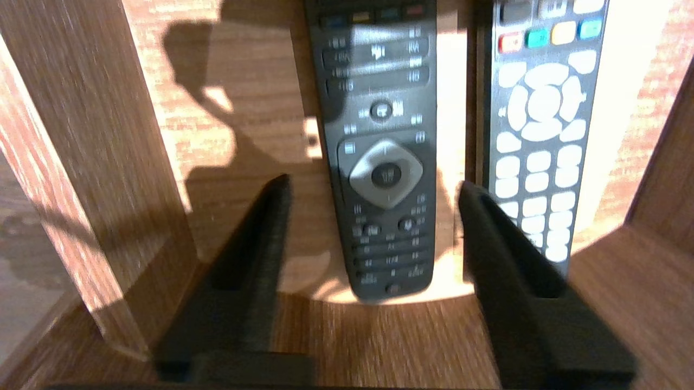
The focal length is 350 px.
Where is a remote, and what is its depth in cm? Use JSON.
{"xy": [372, 36], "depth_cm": 13.4}
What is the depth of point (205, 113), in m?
0.157
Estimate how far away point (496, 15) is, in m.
0.134
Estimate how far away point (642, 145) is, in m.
0.183
